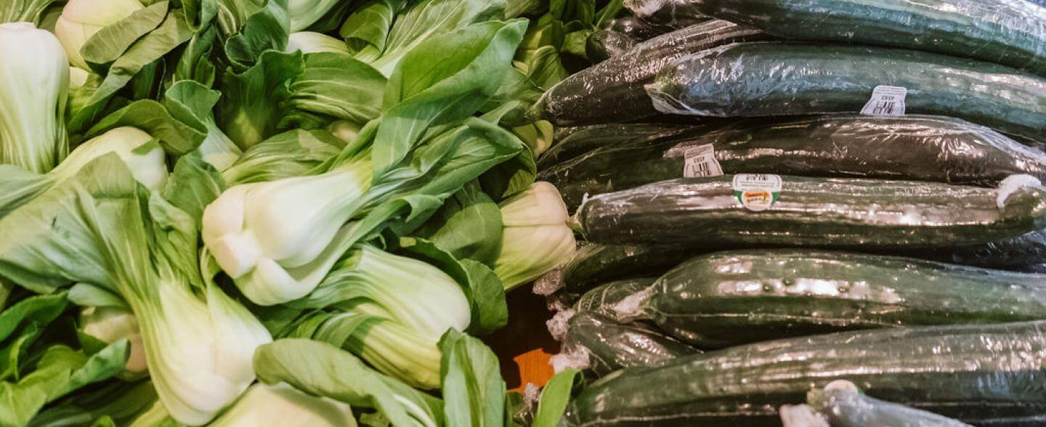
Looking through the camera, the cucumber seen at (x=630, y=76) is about 54.8 centimetres away.
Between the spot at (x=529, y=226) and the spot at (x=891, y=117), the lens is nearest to the spot at (x=891, y=117).
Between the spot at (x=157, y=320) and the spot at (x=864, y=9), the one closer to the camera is the spot at (x=157, y=320).
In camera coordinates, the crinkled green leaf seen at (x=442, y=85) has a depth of 47.1 centimetres.
